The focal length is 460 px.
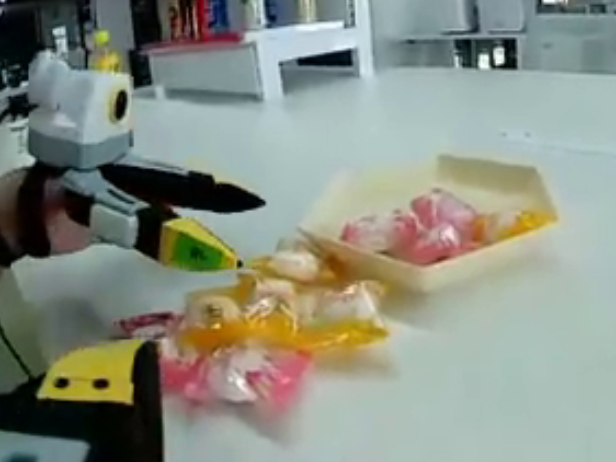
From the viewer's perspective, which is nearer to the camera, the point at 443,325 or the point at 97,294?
the point at 443,325

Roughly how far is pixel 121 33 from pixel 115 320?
272.80 inches

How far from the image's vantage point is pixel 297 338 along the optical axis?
26.6 cm

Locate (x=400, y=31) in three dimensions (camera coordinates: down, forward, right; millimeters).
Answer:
(-1361, 2906, 605)

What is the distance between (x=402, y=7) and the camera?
113.00 inches

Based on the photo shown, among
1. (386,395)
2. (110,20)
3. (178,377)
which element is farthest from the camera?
(110,20)

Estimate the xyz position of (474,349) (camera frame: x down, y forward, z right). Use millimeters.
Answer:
(71, 249, 91)

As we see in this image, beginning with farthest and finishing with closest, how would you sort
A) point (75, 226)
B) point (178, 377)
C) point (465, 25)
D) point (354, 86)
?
point (465, 25) → point (354, 86) → point (75, 226) → point (178, 377)

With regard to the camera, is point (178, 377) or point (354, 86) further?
point (354, 86)

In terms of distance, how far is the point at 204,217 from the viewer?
0.487m

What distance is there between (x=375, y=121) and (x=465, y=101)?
0.651 ft

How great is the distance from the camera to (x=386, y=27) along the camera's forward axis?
2.818 metres

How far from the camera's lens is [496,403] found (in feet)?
0.688

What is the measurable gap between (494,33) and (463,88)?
175.2 cm

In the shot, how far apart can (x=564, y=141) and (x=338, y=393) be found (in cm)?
47.3

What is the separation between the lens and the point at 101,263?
416mm

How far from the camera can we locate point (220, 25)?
127.9 cm

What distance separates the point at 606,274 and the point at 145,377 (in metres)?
0.297

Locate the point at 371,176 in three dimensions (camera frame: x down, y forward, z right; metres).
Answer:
(-0.054, 0.452, 0.063)

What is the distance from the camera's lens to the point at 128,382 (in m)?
0.092

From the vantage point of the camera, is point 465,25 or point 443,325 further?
point 465,25

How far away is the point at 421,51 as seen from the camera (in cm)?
306.0

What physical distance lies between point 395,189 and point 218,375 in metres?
0.285
